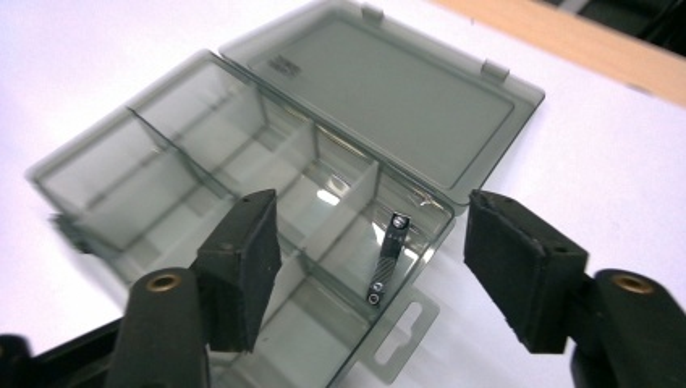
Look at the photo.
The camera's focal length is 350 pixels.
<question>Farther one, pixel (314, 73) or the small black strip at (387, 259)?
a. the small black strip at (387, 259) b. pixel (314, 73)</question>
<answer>b.</answer>
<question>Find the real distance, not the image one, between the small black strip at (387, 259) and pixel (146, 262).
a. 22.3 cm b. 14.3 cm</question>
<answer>b.</answer>
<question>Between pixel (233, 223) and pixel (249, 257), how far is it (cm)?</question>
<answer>1.2 cm.</answer>
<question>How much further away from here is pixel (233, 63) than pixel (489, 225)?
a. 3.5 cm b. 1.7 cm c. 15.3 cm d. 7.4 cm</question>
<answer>c.</answer>
